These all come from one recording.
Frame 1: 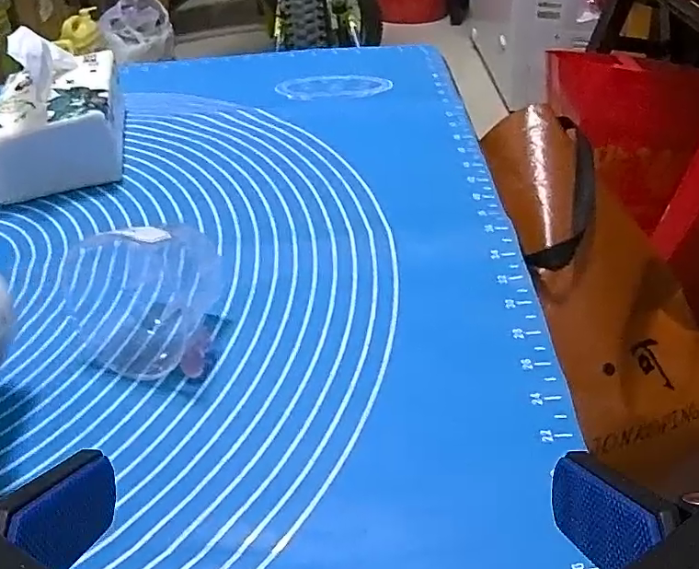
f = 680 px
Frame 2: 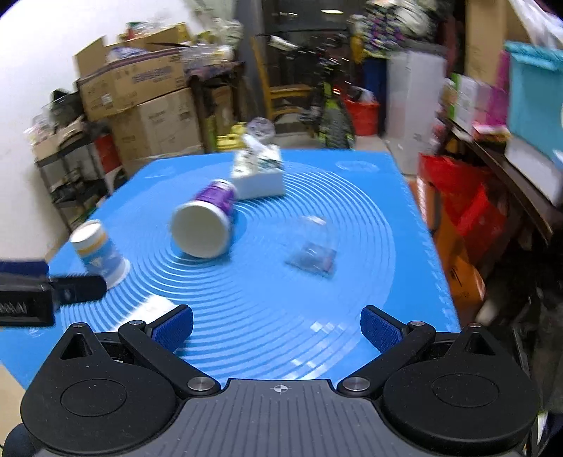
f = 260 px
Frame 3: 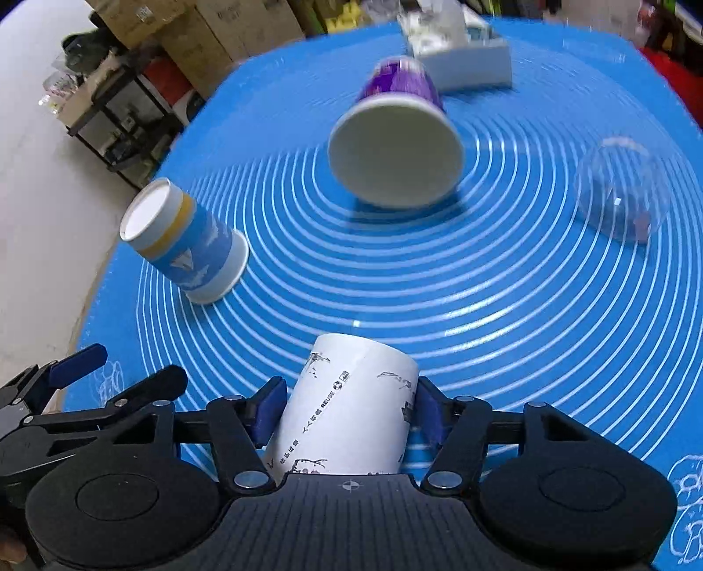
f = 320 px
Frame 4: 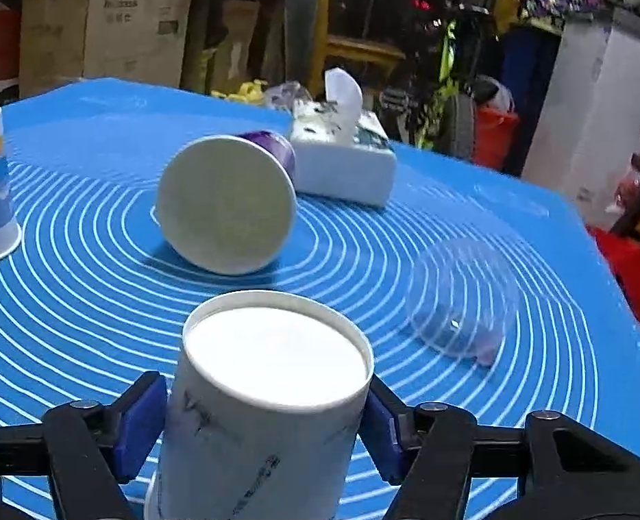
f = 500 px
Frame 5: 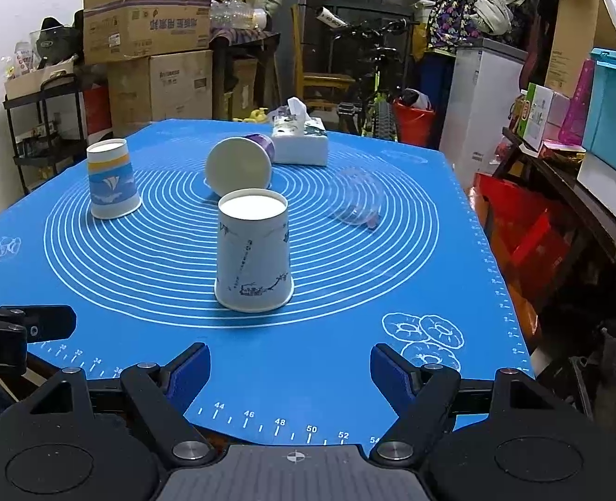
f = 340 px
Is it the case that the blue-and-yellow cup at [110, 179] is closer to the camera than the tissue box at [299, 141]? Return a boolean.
True
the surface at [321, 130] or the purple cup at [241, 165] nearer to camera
purple cup at [241, 165]
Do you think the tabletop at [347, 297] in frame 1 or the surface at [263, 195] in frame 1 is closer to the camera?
tabletop at [347, 297] in frame 1
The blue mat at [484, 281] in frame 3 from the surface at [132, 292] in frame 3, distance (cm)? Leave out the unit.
32.5
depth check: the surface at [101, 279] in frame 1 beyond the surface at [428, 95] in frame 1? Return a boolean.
False
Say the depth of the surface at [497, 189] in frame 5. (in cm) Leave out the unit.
103.3
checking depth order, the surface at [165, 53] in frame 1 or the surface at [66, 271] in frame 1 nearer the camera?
surface at [66, 271] in frame 1
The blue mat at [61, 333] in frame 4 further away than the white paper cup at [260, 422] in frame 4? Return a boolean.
True
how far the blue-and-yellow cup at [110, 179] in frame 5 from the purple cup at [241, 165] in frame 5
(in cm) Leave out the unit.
15.9
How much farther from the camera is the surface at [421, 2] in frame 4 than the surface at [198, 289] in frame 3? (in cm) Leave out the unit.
120.7
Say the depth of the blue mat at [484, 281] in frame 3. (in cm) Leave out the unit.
17.8
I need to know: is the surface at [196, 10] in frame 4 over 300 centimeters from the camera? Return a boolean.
False
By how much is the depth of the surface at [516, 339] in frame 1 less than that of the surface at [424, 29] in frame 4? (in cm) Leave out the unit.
121.2
